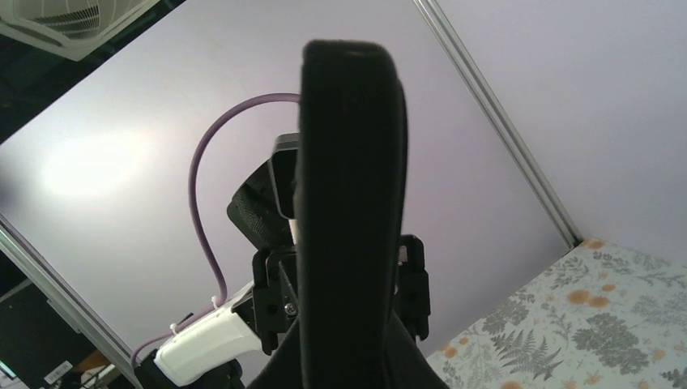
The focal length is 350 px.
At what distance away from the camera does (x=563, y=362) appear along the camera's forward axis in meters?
0.593

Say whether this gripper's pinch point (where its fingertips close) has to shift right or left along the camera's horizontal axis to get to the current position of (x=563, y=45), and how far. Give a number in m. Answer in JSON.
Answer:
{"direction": "right", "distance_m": 0.344}

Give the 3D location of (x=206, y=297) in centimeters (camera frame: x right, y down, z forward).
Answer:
(-31.8, 22.9, 79.8)

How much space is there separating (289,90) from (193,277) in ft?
1.550

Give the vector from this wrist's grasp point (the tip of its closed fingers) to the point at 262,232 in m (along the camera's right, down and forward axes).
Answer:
(-0.070, -0.005, 0.192)

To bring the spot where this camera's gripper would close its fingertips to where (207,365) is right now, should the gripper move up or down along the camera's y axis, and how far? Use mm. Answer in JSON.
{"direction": "down", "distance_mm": 158}

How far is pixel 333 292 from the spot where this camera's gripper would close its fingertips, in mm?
43

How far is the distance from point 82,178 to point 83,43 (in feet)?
7.002

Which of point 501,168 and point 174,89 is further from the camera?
point 501,168

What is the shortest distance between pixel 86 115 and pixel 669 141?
1.029 metres

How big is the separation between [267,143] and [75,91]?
0.402m

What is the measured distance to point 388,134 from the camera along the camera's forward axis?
0.050m

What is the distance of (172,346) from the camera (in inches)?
15.75

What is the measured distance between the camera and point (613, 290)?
0.650 meters

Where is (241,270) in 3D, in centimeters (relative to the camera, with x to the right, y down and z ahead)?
(-23.8, 16.6, 79.6)

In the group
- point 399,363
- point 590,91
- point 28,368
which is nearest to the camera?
point 399,363

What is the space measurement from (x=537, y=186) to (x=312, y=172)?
0.907 metres

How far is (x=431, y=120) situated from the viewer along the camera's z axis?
792 millimetres

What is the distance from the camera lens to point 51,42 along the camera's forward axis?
210.9cm

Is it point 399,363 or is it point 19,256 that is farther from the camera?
point 19,256

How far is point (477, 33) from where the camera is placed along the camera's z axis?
2.331 feet

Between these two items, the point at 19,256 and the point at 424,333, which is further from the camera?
the point at 19,256

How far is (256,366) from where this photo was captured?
82.8cm

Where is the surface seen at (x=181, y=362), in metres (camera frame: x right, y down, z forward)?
(-0.191, 0.192, 0.402)

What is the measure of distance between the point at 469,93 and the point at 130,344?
0.971 metres

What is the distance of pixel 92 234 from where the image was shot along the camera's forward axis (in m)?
0.754

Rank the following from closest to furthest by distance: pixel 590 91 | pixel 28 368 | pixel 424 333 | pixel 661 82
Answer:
pixel 424 333 → pixel 661 82 → pixel 590 91 → pixel 28 368
